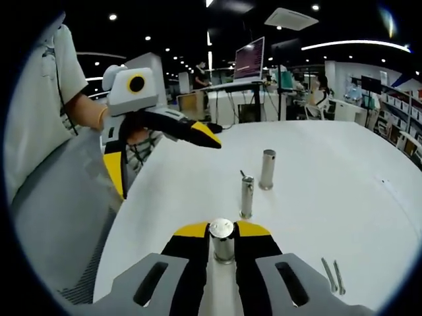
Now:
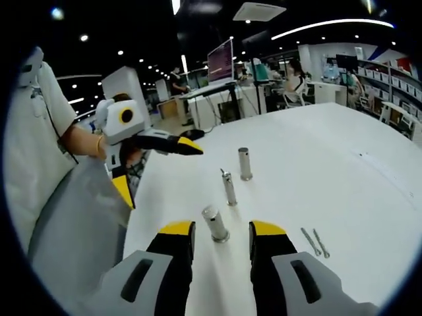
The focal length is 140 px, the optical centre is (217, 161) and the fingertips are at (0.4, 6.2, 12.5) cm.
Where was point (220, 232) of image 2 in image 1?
[227, 253]
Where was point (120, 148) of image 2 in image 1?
[122, 121]
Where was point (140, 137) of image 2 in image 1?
[148, 114]
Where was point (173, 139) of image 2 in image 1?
[186, 122]
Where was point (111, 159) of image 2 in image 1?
[108, 132]
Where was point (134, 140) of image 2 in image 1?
[141, 116]
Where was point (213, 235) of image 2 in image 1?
[217, 254]
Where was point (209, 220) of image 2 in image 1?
[218, 239]
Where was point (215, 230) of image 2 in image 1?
[221, 250]
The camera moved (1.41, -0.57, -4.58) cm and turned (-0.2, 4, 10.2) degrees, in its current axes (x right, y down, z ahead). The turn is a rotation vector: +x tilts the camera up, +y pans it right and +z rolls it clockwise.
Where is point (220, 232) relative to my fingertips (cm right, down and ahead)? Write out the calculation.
In image 1: (227, 253)
Lens distortion: too large to triangulate
Depth ≈ 16.3 cm
Right of the camera ≈ 0.4 cm
Down from the camera ≈ 9.2 cm
Offset = (right, down, depth) - fingertips = (0.4, 9.2, 16.3) - (0.4, 6.2, 12.5) = (0.0, 3.0, 3.8) cm
Between the fingers? no
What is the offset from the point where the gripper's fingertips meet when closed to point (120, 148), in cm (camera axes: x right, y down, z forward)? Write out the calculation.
In image 1: (122, 121)
Lens distortion: too large to triangulate
Depth ≈ 19.2 cm
Right of the camera ≈ -16.2 cm
Down from the camera ≈ -2.1 cm
Offset = (right, down, depth) - fingertips = (-16.2, -2.1, 19.2) - (0.4, 6.2, 12.5) = (-16.6, -8.3, 6.7) cm
Between the fingers? no
